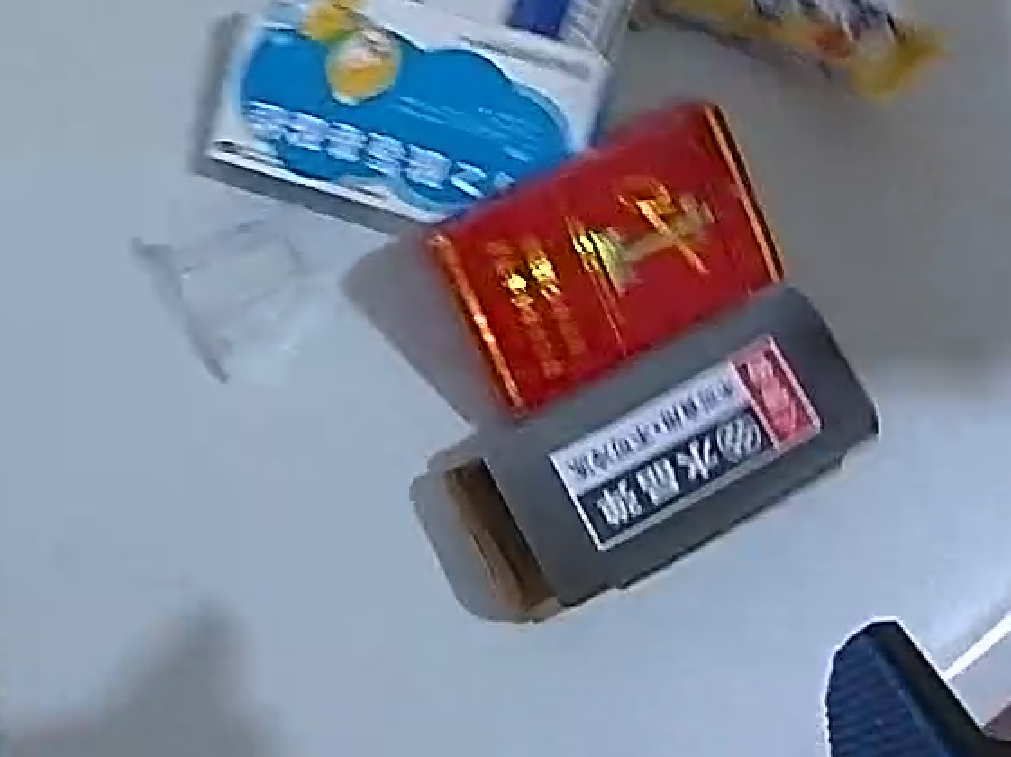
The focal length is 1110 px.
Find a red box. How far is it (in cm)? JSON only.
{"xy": [617, 251], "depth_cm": 28.1}
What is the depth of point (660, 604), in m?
0.287
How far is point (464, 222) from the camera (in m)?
0.275
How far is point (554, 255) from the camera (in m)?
0.279
